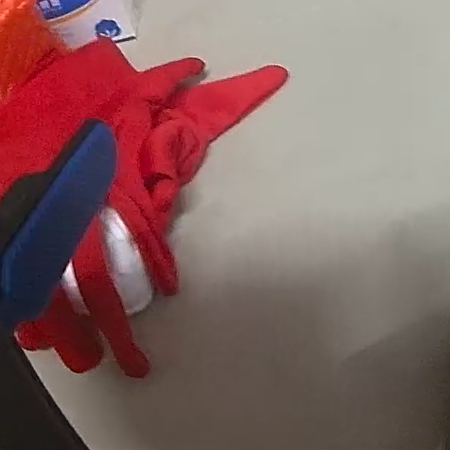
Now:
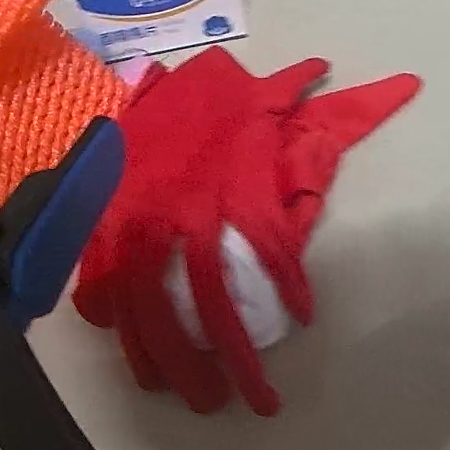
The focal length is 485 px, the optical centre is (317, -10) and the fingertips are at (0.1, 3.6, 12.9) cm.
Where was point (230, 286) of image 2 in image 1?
[106, 258]
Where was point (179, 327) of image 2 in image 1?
[63, 295]
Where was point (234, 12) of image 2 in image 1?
[122, 16]
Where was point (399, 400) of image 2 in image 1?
[253, 368]
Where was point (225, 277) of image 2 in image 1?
[101, 251]
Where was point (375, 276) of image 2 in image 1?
[233, 252]
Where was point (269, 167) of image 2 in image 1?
[137, 154]
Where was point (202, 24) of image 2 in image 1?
[94, 28]
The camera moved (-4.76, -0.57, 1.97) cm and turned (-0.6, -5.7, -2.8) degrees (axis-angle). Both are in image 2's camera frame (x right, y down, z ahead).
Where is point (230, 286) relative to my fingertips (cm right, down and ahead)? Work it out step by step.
Same point in image 1: (106, 258)
Lens distortion: too large to triangulate
Depth ≈ 13.8 cm
Right of the camera ≈ -2.9 cm
Down from the camera ≈ 9.9 cm
Offset = (right, down, depth) - fingertips = (-2.9, 9.9, 13.8) - (0.1, 3.6, 12.9) = (-3.0, 6.3, 0.9) cm
Between the fingers? no
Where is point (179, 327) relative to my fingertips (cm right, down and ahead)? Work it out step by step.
Same point in image 1: (63, 295)
Lens distortion: too large to triangulate
Depth ≈ 13.1 cm
Right of the camera ≈ -4.7 cm
Down from the camera ≈ 11.5 cm
Offset = (right, down, depth) - fingertips = (-4.7, 11.5, 13.1) - (0.1, 3.6, 12.9) = (-4.8, 7.9, 0.2) cm
Between the fingers? no
